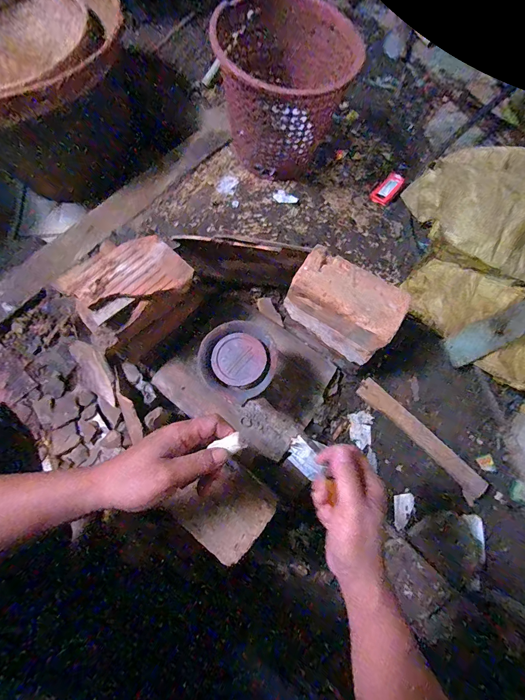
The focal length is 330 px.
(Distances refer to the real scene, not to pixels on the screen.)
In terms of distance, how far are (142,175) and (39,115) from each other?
0.759 feet

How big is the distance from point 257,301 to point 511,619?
2.418ft

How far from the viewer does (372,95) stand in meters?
0.943

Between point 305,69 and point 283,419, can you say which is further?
point 305,69

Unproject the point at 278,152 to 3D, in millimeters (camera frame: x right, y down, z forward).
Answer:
(38, -461, 752)

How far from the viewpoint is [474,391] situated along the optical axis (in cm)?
70.2

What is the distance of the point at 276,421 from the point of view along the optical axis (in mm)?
670

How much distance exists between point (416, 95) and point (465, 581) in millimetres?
1234

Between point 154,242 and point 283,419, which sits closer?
point 154,242

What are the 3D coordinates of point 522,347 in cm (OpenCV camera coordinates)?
(60.1, -0.6, 74.2)

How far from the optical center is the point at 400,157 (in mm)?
871

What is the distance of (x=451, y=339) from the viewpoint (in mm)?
700

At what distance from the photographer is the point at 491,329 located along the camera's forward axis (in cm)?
69.8

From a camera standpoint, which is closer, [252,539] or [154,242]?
[252,539]

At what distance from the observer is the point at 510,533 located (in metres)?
0.670

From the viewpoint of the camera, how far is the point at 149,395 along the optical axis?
676mm

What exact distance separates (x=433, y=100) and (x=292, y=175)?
53.0 centimetres

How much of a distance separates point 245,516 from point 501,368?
61.6 centimetres

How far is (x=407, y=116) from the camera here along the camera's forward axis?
91.4cm

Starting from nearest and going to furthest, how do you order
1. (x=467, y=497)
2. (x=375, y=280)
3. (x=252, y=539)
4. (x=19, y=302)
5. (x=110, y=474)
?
(x=110, y=474) → (x=252, y=539) → (x=375, y=280) → (x=467, y=497) → (x=19, y=302)

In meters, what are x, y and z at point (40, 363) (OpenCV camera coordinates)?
(-0.480, 0.028, 0.721)

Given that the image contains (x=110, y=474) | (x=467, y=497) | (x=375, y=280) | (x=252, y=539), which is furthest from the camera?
(x=467, y=497)

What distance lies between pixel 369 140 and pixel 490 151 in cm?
30.1
